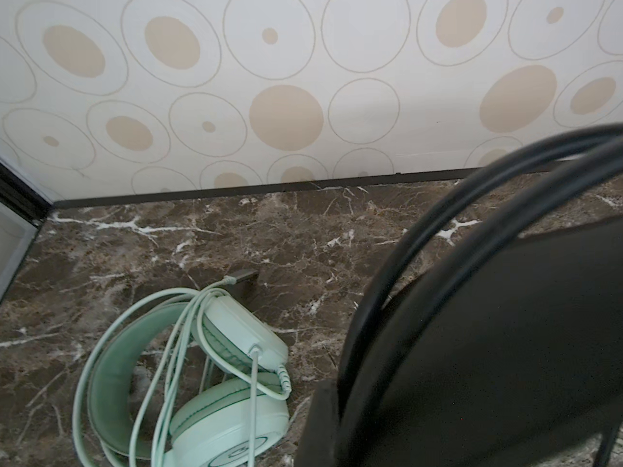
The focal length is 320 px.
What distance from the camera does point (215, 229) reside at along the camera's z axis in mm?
498

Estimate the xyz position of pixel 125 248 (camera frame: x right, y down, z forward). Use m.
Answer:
(-0.265, 0.018, 0.501)

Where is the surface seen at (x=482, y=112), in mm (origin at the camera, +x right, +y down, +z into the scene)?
(253, -167, 445)

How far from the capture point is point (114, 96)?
17.13 inches

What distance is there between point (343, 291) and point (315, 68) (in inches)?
10.61

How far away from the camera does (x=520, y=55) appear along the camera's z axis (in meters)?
0.377

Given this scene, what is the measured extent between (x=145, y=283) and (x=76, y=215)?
18.5 cm

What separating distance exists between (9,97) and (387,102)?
0.482m

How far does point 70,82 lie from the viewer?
0.421 meters

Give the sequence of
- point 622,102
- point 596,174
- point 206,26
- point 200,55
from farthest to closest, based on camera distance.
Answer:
point 622,102 > point 200,55 > point 206,26 > point 596,174

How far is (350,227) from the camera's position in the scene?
470 mm

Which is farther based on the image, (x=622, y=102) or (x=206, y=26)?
(x=622, y=102)

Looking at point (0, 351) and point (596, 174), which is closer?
point (596, 174)

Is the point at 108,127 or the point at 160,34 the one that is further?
the point at 108,127

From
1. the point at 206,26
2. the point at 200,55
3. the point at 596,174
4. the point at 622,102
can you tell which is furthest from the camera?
the point at 622,102

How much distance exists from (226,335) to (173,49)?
1.010 feet

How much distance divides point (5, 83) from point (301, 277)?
42.0cm

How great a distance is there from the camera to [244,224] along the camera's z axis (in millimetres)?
497

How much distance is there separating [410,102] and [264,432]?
15.94 inches

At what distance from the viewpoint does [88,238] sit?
0.519 metres

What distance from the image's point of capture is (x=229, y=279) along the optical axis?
0.408 metres

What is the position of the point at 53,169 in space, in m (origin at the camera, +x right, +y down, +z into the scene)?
(-0.390, -0.094, 0.536)

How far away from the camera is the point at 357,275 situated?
43.1 cm
